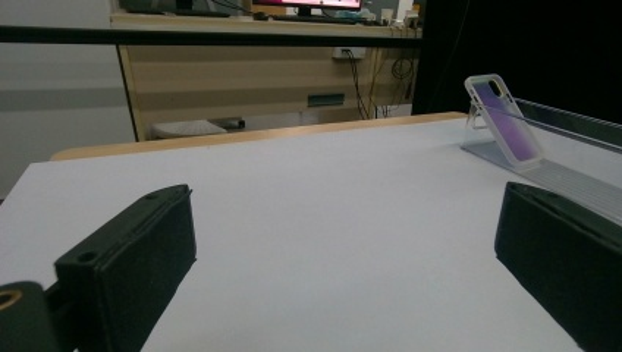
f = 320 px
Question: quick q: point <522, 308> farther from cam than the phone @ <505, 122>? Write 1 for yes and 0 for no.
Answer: 0

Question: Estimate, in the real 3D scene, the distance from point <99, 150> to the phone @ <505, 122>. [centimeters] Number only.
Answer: 58.2

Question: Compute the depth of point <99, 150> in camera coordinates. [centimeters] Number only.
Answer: 45.8

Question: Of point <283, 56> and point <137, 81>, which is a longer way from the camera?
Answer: point <283, 56>

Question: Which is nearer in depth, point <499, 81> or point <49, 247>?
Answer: point <49, 247>

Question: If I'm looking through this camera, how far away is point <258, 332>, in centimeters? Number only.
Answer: 19.3

